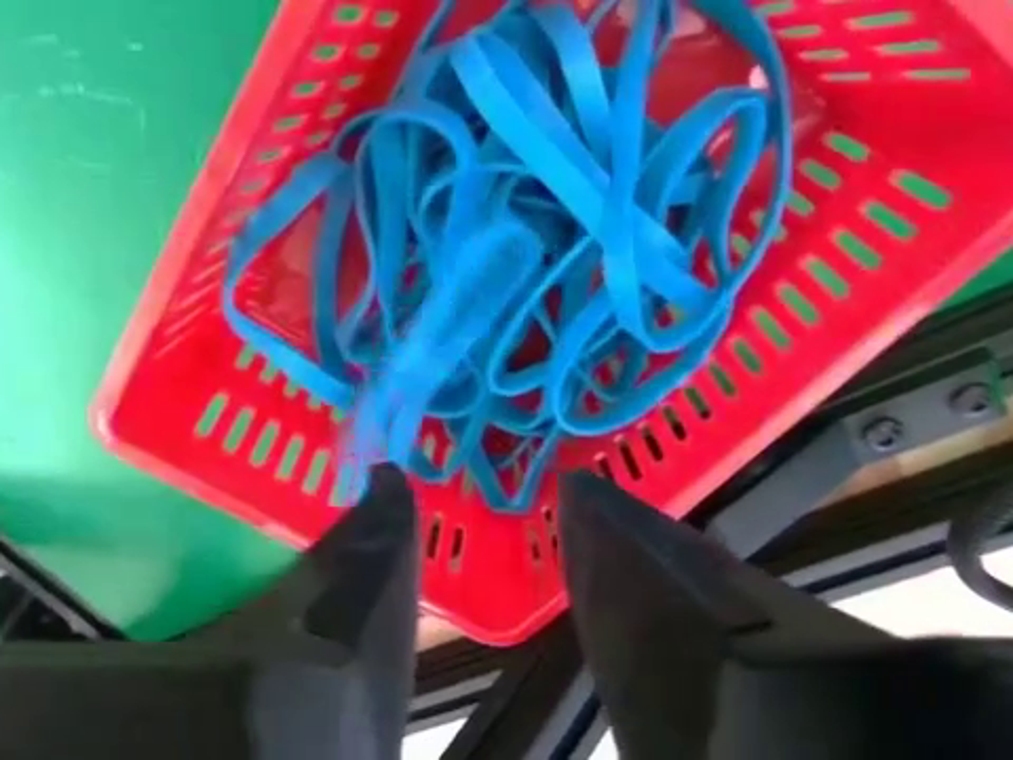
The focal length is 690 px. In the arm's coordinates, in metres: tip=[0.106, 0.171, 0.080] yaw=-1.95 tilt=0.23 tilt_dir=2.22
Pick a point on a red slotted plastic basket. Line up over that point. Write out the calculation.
Red slotted plastic basket: at (929, 146)
Where the gripper would land: (506, 340)
Offset right in the picture ≈ 0.073 m
Offset up in the picture ≈ 0.045 m
Picture right, in the arm's axes = (cos(yaw), sin(yaw)) = (cos(-1.95), sin(-1.95)) = (-0.370, -0.929)
Picture up, in the arm's axes = (-sin(yaw), cos(yaw)) = (0.929, -0.370)
Move = offset right × picture right + offset up × picture up = 0.073 × (-0.370, -0.929) + 0.045 × (0.929, -0.370) = (0.015, -0.084) m
Goal = tip + move = (0.106, 0.171) + (0.015, -0.084) = (0.121, 0.087) m
Length of the move = √(0.015² + (-0.084)²) = 0.085 m
Already lined up (within 0.02 m)? 0.085 ≥ 0.02, so no
